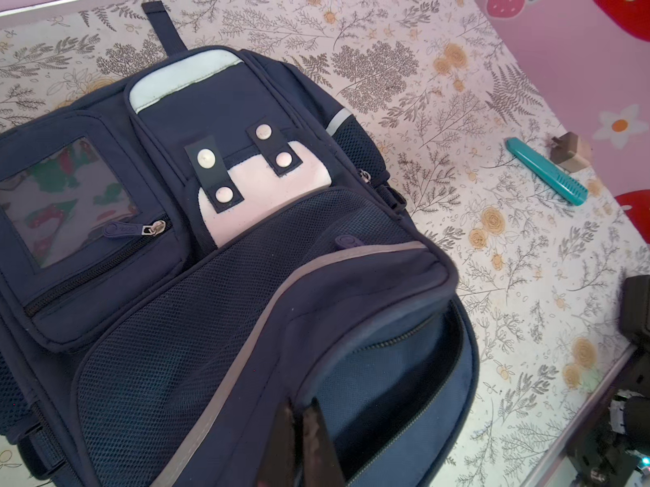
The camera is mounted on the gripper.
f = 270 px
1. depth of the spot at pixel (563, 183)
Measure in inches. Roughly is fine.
18 inches.
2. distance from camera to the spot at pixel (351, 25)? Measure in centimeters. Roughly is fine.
43 centimeters.
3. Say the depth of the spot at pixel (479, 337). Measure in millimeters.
355 millimeters.
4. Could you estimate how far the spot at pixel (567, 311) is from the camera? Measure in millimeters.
409 millimeters.
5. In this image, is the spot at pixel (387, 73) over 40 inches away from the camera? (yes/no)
No.
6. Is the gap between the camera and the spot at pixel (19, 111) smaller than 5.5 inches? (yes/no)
No.
